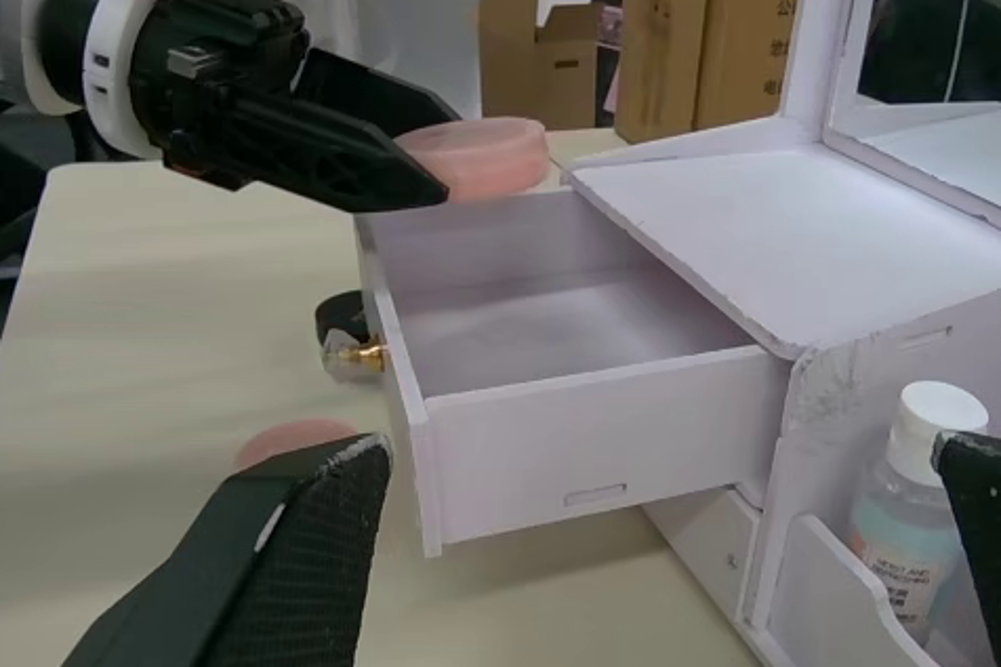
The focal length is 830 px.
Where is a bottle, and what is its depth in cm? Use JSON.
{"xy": [903, 531], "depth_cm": 22.2}
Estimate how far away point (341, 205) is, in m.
0.255
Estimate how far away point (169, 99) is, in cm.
24.4
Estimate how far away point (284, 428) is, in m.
0.375
